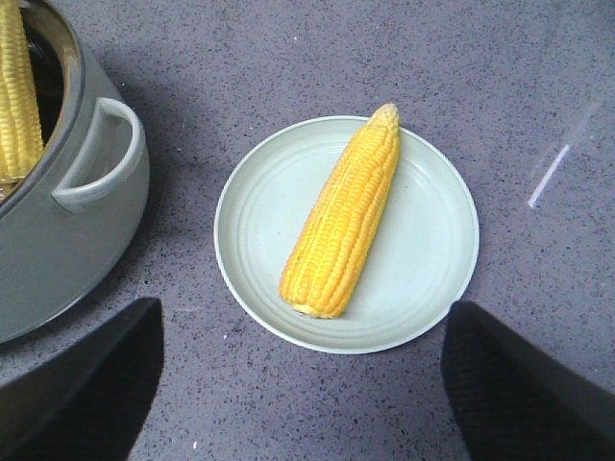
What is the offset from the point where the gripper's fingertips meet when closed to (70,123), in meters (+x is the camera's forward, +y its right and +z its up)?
(0.160, -0.138, 0.083)

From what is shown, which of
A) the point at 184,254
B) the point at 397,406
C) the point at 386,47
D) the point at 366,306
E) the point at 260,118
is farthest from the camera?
the point at 386,47

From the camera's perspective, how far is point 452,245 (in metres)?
0.36

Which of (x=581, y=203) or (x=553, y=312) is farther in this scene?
(x=581, y=203)

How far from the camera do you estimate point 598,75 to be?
1.492ft

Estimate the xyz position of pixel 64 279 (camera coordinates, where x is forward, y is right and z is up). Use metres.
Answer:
(0.317, -0.160, -0.042)

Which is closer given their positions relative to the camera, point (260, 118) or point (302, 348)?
point (302, 348)

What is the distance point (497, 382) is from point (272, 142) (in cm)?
32.9

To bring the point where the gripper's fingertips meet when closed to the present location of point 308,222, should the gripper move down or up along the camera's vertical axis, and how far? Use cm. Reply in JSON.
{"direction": "up", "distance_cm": 2.5}

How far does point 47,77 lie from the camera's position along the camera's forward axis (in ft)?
1.15

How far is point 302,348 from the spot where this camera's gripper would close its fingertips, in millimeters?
237

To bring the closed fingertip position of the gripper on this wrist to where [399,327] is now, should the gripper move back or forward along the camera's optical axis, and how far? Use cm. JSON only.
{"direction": "forward", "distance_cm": 21.4}

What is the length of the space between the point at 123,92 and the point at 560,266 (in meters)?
0.42

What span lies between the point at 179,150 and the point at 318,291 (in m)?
0.20

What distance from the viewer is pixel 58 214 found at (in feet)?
0.93

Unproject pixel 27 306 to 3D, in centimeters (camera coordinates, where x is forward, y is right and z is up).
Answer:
(30.9, -17.9, -5.9)

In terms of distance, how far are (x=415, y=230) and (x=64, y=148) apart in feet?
0.82

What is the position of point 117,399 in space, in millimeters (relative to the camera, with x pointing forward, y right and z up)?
(90, -36, -34)

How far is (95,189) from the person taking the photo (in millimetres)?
272

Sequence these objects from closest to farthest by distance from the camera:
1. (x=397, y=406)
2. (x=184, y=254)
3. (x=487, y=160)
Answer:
(x=397, y=406) → (x=184, y=254) → (x=487, y=160)

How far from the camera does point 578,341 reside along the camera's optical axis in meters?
0.34

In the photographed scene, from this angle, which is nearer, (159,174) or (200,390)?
(200,390)

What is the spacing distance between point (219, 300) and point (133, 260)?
0.08 metres

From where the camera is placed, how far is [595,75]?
455 millimetres

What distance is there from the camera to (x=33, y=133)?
33.6 centimetres

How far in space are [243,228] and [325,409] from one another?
148 mm

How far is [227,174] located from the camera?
0.42 m
